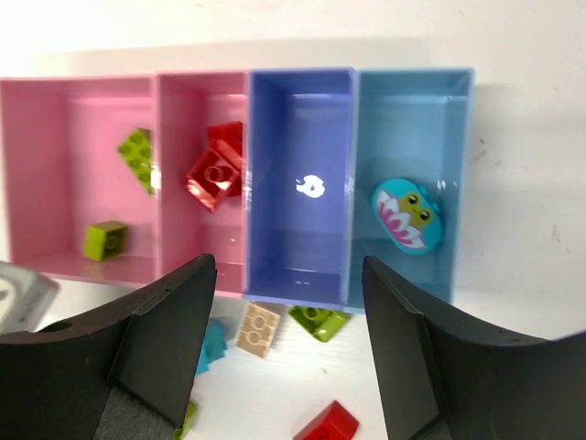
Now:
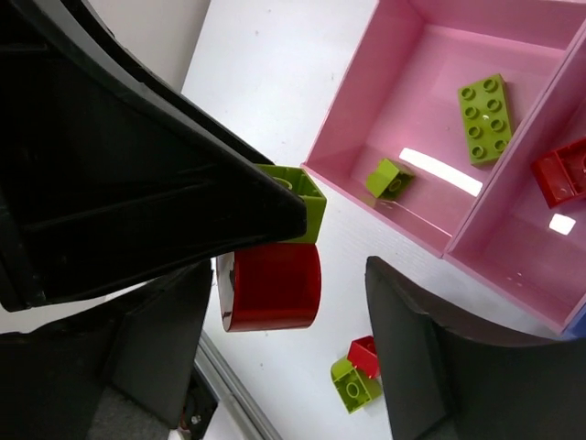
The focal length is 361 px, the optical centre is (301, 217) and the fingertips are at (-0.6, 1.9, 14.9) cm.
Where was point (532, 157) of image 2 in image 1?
[182, 181]
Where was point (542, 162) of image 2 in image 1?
[187, 183]
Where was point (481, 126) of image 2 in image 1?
[145, 172]
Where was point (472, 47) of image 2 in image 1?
[111, 109]
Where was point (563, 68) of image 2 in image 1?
[158, 110]
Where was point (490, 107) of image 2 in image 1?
[144, 155]
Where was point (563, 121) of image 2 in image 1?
[194, 148]
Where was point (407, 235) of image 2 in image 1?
[138, 279]
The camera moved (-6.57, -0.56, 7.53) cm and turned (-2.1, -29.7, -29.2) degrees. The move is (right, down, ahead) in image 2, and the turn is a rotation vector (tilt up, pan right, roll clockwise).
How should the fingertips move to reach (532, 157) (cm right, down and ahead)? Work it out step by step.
Same point in image 1: (182, 181)
Lens distortion: small
With the camera's turn undone = (182, 181) rotated by (2.1, 29.7, 29.2) degrees = (402, 163)
Parallax in x = 402 - 532 = -130 px
Pixels from centre = 402 - 301 = 101 px
Depth = (focal length * move right - pixels from centre * move ahead) / parallax = (361 * (-6.57) - 101 * 7.53) / (-130) = (-2371.77 - 760.53) / (-130) = -3132.3 / (-130) = 24.1 cm
Right of the camera ≈ 15.7 cm
Down from the camera ≈ -4.1 cm
Offset = (right, down, depth) - fingertips = (15.7, -4.1, 24.1) - (-0.6, 1.9, 14.9) = (16.3, -6.0, 9.2) cm
Between the fingers? no
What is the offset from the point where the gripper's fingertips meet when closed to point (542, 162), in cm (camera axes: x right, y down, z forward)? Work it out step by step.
Same point in image 1: (187, 183)
Lens distortion: small
With the camera's turn undone = (187, 183) rotated by (2.1, 29.7, 29.2) degrees = (405, 167)
Parallax in x = 405 - 542 = -137 px
Pixels from centre = 405 - 301 = 104 px
Depth = (focal length * move right - pixels from centre * move ahead) / parallax = (361 * (-6.57) - 104 * 7.53) / (-137) = (-2371.77 - 783.12) / (-137) = -3154.89 / (-137) = 23.0 cm
Right of the camera ≈ 15.6 cm
Down from the camera ≈ -3.5 cm
Offset = (right, down, depth) - fingertips = (15.6, -3.5, 23.0) - (-0.6, 1.9, 14.9) = (16.2, -5.4, 8.1) cm
Between the fingers? no
